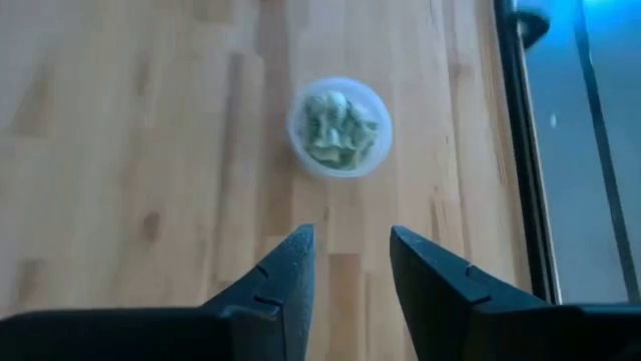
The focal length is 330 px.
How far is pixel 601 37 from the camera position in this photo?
1778mm

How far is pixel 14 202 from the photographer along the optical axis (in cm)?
32.4

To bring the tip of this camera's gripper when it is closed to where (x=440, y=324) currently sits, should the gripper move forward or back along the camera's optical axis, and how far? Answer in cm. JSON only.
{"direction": "back", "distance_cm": 3.9}

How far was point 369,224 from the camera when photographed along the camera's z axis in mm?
397

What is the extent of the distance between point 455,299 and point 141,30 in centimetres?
45.9

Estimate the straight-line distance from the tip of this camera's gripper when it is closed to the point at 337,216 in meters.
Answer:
0.283

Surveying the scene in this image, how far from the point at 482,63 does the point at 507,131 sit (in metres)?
0.111

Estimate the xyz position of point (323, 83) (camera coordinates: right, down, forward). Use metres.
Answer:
(0.000, -0.102, 0.339)

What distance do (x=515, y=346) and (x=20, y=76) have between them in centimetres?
49.1

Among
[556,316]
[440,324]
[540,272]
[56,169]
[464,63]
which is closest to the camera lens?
[556,316]

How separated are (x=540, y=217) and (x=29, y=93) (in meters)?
0.631

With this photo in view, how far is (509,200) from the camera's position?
44.5 centimetres

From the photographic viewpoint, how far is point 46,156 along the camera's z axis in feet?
1.113

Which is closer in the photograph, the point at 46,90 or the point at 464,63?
the point at 46,90

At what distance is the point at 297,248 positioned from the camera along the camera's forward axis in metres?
0.087

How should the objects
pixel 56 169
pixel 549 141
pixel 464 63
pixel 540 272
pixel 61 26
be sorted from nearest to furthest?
pixel 56 169, pixel 61 26, pixel 540 272, pixel 464 63, pixel 549 141

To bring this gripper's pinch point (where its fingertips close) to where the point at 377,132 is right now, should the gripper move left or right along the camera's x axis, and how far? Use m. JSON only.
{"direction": "right", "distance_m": 0.045}

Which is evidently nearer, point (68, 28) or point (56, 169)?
point (56, 169)

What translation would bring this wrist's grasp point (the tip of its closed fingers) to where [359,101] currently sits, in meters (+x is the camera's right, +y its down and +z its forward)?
(0.027, -0.101, 0.230)

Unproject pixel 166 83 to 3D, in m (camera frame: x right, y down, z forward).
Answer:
(-0.185, -0.116, 0.384)

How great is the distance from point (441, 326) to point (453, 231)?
0.377 meters

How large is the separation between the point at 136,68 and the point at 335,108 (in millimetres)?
246

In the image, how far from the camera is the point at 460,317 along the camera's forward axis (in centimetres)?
6.2

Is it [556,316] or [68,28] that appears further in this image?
[68,28]

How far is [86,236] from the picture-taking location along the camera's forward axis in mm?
330

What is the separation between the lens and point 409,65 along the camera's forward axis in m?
0.462

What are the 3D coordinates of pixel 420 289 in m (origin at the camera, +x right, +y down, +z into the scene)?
(0.024, 0.027, 0.080)
